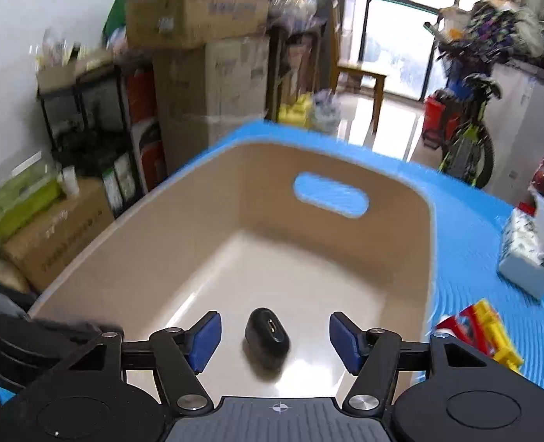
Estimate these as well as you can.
For the spot at 506,255 versus the spot at 164,349, closer to the camera is the spot at 164,349.
Comparing how far the spot at 305,92 and the spot at 391,125 are from the camera, the nearer is the spot at 305,92.
The segment joining the spot at 413,37 and the spot at 165,320 has a length of 322.9cm.
The spot at 165,356 appears at a camera distance of 7.3cm.
From where the picture was taken, the spot at 165,320 is about 25.4cm away.
From where the picture was taken, the spot at 413,37 is about 228.1cm away.
The spot at 391,125 and the spot at 506,255 are 206.8cm apart.
